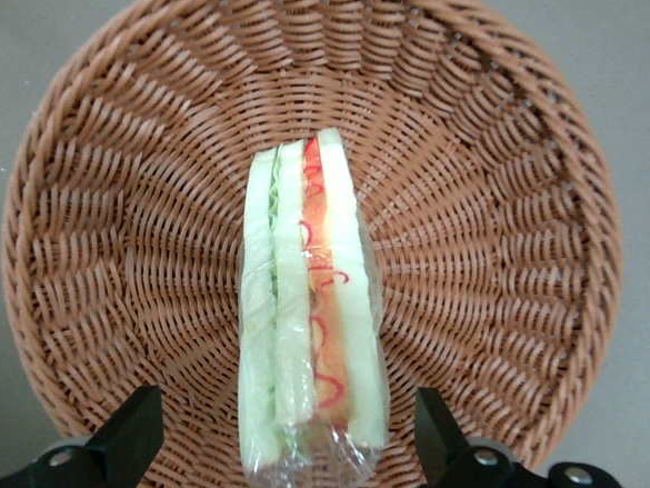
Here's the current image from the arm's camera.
sandwich position in the image	(292, 317)
the basket at (499, 261) camera range	9.5 inches
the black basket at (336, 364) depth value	not in view
